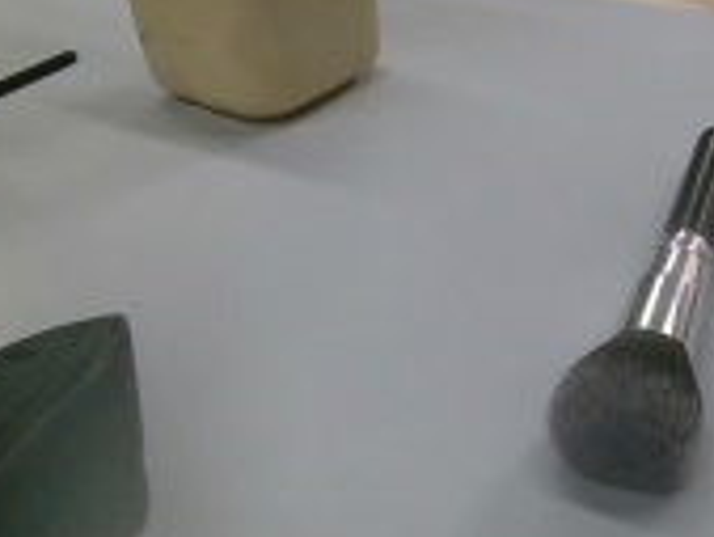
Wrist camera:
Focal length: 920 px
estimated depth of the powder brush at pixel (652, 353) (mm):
202
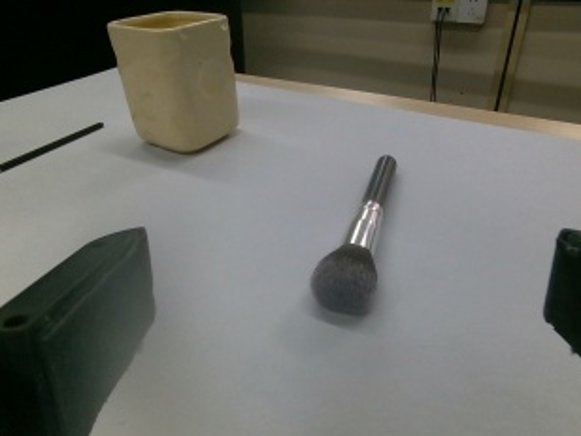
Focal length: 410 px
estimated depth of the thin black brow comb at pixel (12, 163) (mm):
387
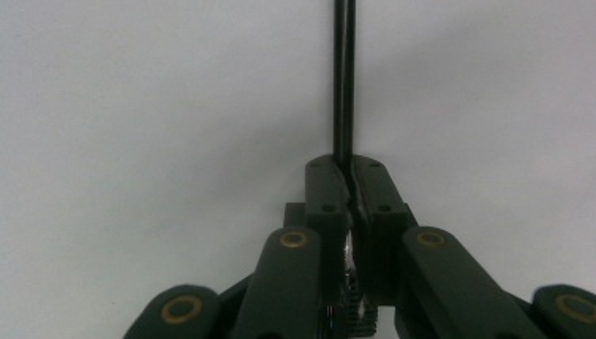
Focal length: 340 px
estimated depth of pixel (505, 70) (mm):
101
